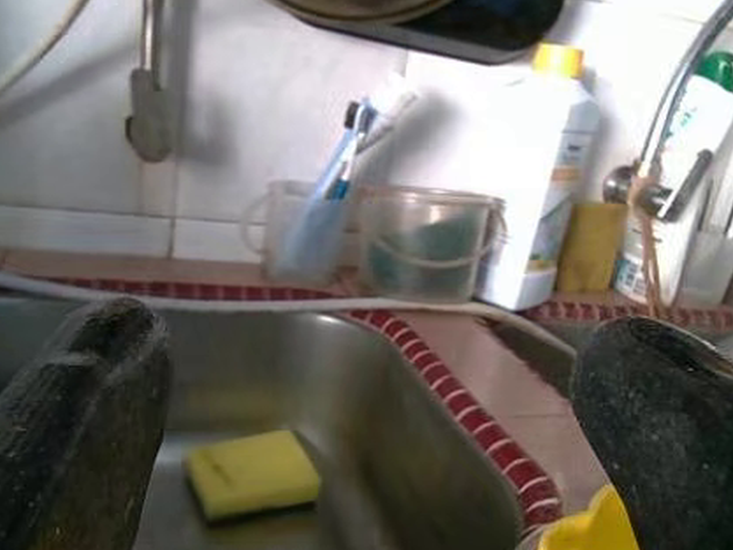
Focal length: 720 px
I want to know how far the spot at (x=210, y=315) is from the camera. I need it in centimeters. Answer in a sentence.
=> The camera's distance to the spot at (x=210, y=315) comes out to 55.1 centimetres.
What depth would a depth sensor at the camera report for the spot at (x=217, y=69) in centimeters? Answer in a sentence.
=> The spot at (x=217, y=69) sits 57.8 centimetres from the camera.
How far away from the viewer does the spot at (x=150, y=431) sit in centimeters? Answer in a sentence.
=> The camera sees the spot at (x=150, y=431) at a depth of 8.9 centimetres.
